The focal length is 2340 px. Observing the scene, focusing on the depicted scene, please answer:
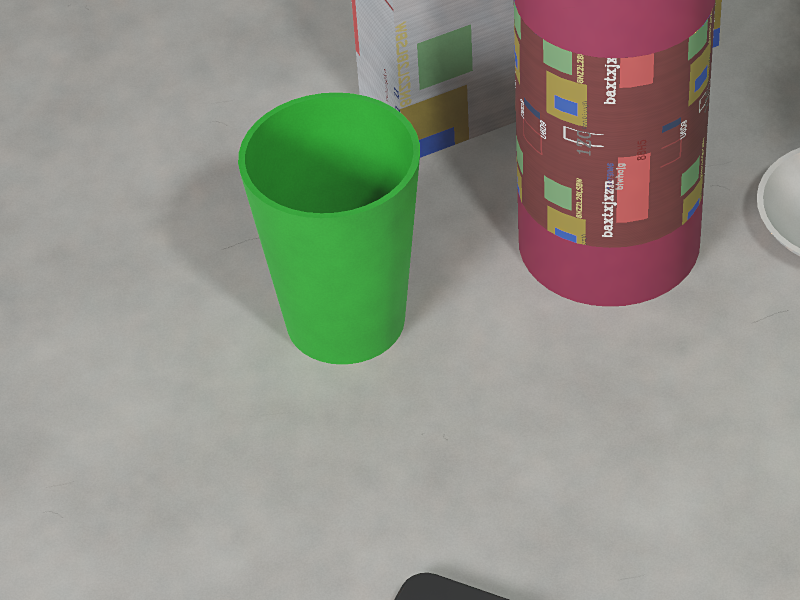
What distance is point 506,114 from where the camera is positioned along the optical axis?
1.187m

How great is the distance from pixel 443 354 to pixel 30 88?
29.2 centimetres

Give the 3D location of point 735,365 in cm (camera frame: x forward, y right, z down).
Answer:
(107.5, 15.4, 3.0)

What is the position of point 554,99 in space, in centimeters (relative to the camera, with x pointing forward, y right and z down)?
(102.1, 6.8, -8.8)

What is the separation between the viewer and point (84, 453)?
105.9 cm

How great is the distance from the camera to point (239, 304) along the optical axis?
3.665 feet

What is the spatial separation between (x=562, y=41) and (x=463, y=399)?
177 millimetres

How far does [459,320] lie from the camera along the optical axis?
1103mm

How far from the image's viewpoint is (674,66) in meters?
1.003

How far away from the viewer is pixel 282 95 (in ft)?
3.995

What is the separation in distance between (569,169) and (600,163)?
1.6 cm

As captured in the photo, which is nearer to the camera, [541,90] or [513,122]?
[541,90]

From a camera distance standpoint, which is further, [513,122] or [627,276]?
[513,122]

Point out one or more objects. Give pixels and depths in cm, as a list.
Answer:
- cup (339, 253): 102.0 cm

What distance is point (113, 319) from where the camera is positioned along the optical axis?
3.657 feet

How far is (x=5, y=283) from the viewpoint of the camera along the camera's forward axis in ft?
3.723

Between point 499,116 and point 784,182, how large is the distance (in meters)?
0.149

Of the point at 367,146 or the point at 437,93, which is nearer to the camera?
the point at 367,146
